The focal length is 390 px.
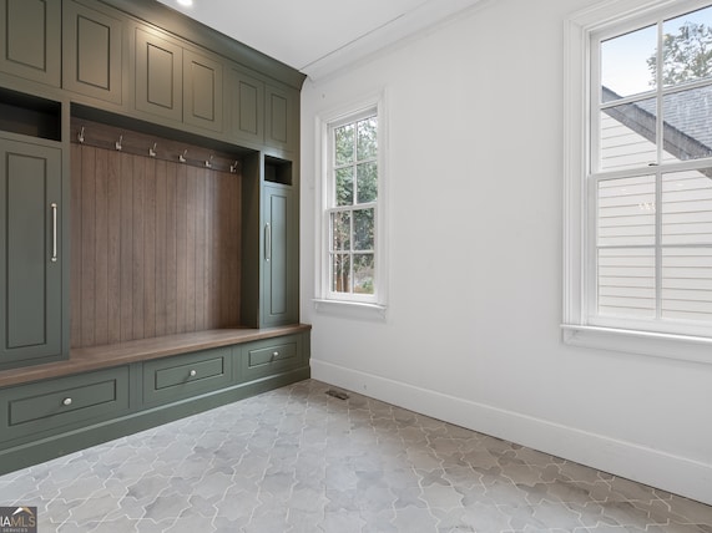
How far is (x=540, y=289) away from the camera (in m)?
2.47

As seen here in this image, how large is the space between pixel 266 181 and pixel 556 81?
8.57ft

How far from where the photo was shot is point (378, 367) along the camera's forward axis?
11.1 feet

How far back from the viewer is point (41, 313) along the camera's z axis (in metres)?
2.39

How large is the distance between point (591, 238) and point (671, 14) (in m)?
1.23

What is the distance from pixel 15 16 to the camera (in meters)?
2.29

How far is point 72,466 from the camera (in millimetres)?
2238

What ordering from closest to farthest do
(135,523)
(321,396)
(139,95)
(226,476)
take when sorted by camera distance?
(135,523), (226,476), (139,95), (321,396)

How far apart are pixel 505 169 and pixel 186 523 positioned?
264 cm

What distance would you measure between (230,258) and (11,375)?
1854 mm

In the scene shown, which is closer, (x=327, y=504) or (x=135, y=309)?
(x=327, y=504)

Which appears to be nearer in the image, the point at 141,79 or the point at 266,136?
the point at 141,79

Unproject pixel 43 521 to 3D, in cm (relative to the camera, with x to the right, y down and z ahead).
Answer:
(-140, 114, 175)

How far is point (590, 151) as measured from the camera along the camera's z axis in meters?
2.32

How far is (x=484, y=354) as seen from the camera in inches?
107

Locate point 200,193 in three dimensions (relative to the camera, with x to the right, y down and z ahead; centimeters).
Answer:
(-139, -65, 350)

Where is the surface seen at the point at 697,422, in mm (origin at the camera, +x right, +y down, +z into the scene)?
(1707, 782, 1958)

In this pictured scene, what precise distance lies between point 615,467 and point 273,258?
2989 mm

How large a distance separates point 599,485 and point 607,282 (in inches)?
43.4

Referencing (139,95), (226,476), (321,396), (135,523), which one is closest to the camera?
(135,523)

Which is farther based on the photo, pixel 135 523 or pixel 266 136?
pixel 266 136

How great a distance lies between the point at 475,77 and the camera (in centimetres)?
273

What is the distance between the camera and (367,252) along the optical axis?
3.52 m
